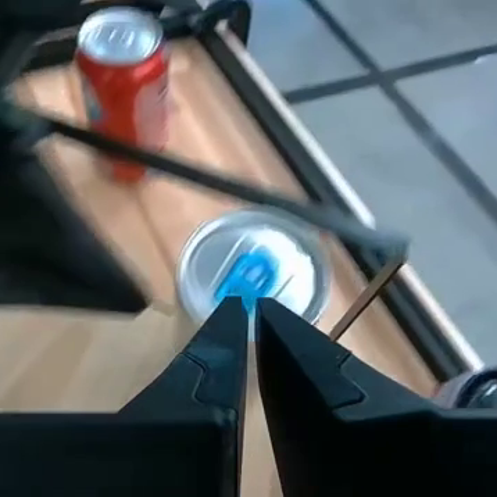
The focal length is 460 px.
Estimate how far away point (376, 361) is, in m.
0.33
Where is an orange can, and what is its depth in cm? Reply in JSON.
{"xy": [122, 60], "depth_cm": 29.7}
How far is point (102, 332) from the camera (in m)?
0.28
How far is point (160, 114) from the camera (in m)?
0.34
